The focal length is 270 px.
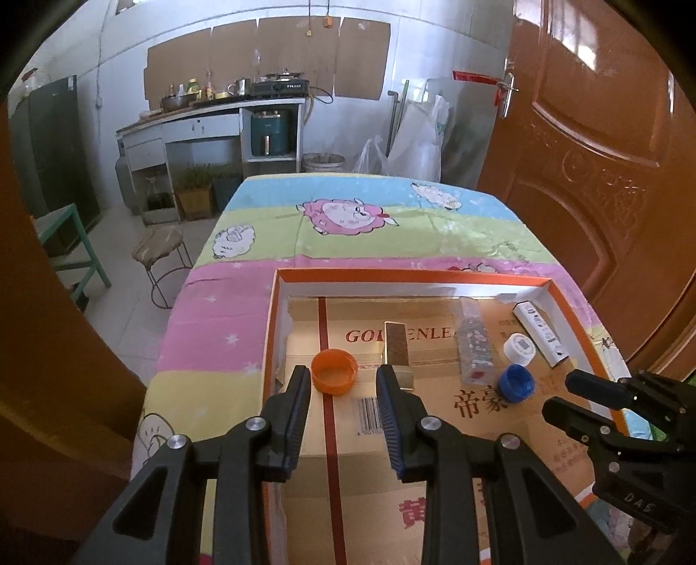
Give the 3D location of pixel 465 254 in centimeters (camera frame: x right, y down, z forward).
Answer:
(15.1, -6.2, 31.0)

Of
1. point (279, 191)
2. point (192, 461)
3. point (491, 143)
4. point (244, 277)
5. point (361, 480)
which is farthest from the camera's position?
point (491, 143)

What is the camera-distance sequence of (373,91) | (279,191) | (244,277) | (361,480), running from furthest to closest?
(373,91)
(279,191)
(244,277)
(361,480)

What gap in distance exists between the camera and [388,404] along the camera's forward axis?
0.09 m

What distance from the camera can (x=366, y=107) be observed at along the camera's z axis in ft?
4.90

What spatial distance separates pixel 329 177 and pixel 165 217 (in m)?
1.62

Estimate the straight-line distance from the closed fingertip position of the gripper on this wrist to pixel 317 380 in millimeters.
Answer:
39

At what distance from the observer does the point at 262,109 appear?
1171mm

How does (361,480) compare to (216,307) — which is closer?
(361,480)

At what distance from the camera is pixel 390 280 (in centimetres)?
22.6

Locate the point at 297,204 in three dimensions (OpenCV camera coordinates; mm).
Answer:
(-70, -143, 363)

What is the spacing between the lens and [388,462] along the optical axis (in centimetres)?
14.0

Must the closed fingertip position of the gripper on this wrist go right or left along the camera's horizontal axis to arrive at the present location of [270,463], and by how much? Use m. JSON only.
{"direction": "left", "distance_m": 0.022}

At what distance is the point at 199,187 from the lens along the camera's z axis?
140.7cm

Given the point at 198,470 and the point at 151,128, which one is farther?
the point at 151,128

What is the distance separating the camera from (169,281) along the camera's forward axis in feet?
3.67

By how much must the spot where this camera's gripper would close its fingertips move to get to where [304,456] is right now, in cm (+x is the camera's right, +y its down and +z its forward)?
(-2.4, 5.6, 0.8)

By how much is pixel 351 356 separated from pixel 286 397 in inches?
3.39

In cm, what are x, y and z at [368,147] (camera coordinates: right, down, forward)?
(10.1, -70.6, 105.3)

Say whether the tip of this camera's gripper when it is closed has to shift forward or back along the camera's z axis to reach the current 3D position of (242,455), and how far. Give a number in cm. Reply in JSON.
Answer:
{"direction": "back", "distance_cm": 6.8}

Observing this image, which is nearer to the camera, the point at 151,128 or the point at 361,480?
the point at 361,480

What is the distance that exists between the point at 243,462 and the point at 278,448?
1.4 centimetres

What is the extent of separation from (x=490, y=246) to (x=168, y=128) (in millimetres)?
1674

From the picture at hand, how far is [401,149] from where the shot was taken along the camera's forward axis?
4.087 ft

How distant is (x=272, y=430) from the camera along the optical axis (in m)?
0.08

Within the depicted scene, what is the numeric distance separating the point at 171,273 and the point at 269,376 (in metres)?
1.34

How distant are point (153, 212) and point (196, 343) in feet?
6.07
